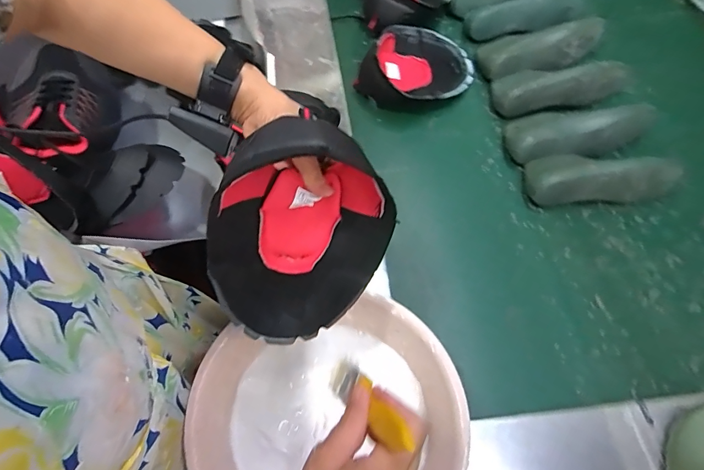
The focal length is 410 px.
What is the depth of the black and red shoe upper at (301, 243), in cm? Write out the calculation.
Endpoints: (292, 116), (292, 341)
Real size ≈ 23.0 cm
Size in pixels = 341 - 116 = 225 px
Distance from the camera = focal length * real size / size in pixels = 410 * 23.0 / 225 = 41.9 cm
